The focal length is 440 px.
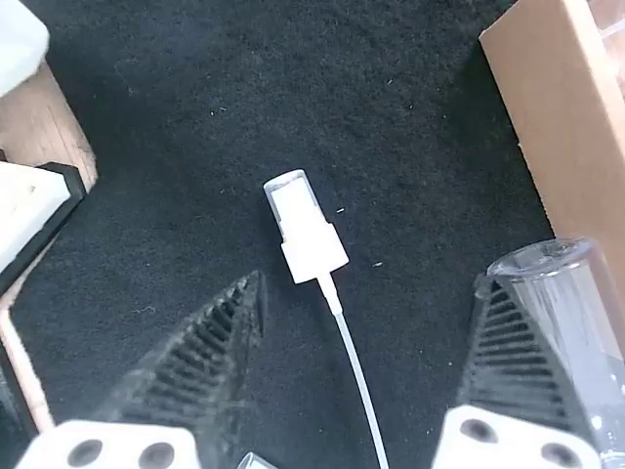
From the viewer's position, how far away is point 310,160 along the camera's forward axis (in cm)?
18.5

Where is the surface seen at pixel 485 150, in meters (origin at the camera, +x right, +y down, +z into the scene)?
(0.077, -0.034, 0.192)

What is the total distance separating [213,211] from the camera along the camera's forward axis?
0.595 ft

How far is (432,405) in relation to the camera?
0.190 metres

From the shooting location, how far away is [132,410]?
0.084 metres

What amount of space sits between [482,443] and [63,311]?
161 mm

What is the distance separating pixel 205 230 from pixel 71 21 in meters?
0.097

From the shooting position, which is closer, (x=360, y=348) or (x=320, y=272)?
(x=320, y=272)

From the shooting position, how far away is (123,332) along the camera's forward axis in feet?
0.584

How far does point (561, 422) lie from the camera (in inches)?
3.12

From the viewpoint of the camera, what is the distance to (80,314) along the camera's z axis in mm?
177

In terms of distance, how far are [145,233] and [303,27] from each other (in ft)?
0.348

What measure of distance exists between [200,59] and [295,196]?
6.9 cm

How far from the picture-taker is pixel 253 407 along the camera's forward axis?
0.601ft

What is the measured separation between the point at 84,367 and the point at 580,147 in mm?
204

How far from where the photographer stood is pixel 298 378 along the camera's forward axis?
18.5cm

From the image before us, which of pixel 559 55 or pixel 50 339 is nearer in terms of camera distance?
pixel 559 55

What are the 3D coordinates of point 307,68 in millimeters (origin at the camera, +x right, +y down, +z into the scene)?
(0, -67, 185)

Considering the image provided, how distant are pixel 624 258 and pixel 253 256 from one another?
0.138m

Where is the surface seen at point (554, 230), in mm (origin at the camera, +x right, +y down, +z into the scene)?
(107, 0, 194)

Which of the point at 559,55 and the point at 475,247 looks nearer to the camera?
the point at 559,55
